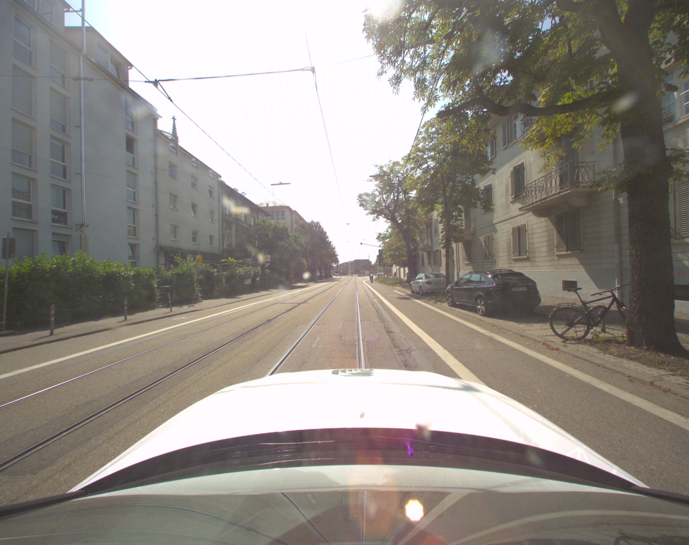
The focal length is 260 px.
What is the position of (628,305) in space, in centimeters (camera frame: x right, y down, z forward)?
(492, 59, 454)

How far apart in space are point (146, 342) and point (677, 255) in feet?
47.9

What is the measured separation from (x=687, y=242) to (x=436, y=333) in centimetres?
765

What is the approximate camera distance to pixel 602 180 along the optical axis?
181 inches

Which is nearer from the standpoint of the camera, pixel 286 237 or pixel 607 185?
pixel 607 185

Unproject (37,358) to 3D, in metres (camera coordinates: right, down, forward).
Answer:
(-6.44, 1.78, 5.32)

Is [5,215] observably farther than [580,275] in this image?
Yes

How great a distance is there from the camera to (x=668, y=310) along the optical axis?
4208 mm

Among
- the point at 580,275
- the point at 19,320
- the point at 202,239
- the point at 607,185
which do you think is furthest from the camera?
the point at 202,239

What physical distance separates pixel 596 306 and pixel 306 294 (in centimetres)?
1721

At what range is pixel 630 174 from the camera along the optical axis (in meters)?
4.40

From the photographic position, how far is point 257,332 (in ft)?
22.5

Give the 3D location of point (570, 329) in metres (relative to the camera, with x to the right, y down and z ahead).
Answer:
(4.88, 1.26, 5.69)

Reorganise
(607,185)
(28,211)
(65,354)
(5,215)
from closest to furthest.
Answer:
(607,185) → (65,354) → (5,215) → (28,211)

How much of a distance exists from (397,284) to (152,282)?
2218cm

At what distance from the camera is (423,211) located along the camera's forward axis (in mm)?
15315

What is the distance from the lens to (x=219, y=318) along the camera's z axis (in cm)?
975

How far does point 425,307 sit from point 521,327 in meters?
4.82

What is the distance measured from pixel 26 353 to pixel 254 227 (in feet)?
130

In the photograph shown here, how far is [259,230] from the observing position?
129 ft

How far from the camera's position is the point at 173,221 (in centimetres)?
2393

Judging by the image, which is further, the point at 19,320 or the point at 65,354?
the point at 19,320

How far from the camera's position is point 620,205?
897cm
